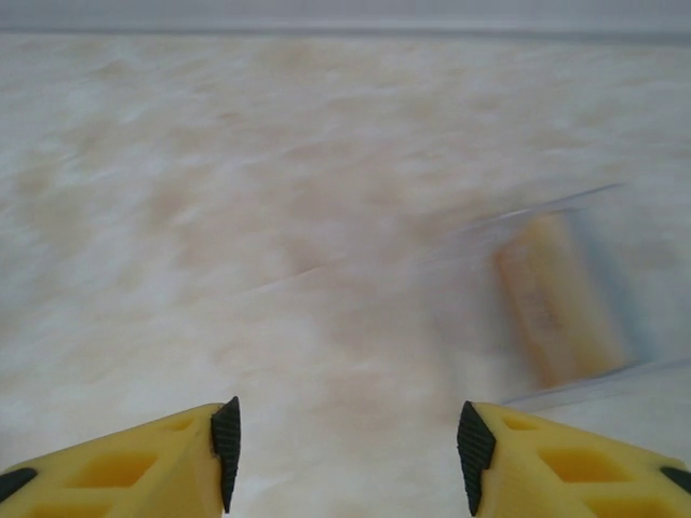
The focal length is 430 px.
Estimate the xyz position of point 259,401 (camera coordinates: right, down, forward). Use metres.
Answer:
(-0.054, 0.087, 0.265)

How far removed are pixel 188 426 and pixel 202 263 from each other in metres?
0.251

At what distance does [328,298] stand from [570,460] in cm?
23.0

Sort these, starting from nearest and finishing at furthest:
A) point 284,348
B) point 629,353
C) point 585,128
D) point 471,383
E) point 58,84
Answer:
point 629,353, point 471,383, point 284,348, point 585,128, point 58,84

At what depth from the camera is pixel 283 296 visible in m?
0.297

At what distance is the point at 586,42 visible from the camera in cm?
39.2

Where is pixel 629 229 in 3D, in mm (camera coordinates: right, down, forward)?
(201, -24, 297)

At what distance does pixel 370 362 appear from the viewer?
0.271m

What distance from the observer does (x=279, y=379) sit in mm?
271

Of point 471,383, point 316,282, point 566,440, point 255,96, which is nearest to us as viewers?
point 566,440

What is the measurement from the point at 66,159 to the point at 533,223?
0.391 meters

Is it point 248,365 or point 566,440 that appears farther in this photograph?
point 248,365

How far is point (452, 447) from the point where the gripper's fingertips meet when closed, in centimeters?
17.7

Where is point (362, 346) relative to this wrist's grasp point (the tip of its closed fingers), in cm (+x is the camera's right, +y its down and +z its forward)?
(1.0, 1.9, 18.3)

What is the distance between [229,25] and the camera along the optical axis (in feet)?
1.476

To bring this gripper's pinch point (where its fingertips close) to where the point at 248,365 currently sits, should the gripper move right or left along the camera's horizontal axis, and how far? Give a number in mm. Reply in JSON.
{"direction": "left", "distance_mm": 64}

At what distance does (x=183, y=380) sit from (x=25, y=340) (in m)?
0.126

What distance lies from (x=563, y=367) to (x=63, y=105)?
0.486 metres

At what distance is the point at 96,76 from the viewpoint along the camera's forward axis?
43.0cm

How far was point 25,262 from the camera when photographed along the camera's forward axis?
13.01 inches

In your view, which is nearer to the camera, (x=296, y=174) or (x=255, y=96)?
(x=296, y=174)

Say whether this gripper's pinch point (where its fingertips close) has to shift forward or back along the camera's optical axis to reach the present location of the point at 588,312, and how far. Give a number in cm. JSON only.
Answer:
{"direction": "forward", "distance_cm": 11.6}

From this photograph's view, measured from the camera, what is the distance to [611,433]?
0.240m

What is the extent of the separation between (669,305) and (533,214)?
0.103m

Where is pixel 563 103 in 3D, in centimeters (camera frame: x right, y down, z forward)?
(18.5, -13.7, 35.9)

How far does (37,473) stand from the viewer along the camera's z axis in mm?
63

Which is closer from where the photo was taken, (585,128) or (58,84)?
(585,128)
